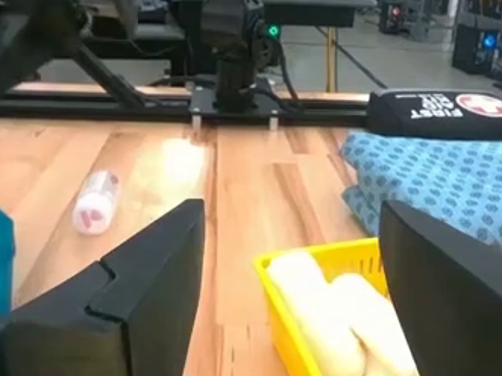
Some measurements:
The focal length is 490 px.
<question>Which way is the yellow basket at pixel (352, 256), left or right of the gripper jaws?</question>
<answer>Right</answer>
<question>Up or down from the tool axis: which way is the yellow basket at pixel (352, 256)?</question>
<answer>Down</answer>
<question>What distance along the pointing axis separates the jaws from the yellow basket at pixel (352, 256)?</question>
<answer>Approx. 0.175 metres</answer>
